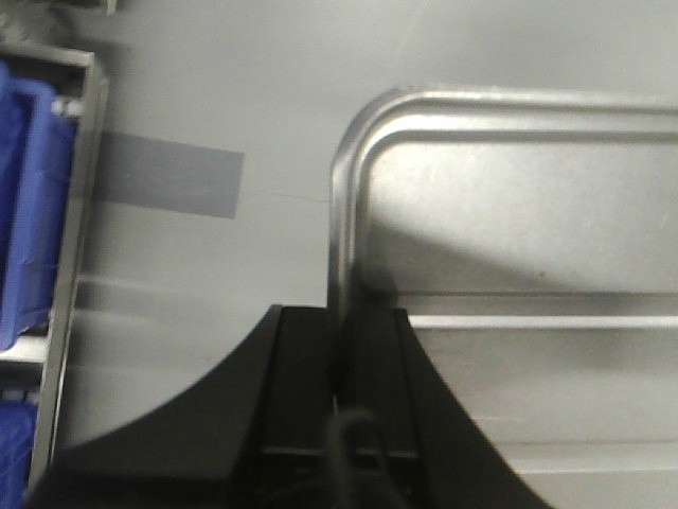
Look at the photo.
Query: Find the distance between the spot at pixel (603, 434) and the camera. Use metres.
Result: 0.160 metres
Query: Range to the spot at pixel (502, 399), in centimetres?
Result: 15.2 centimetres
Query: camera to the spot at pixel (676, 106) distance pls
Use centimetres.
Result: 13.0 centimetres
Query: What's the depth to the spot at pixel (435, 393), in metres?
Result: 0.082 metres
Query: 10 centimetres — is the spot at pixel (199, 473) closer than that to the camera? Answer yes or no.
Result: yes
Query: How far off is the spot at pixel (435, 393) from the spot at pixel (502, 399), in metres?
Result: 0.081 metres
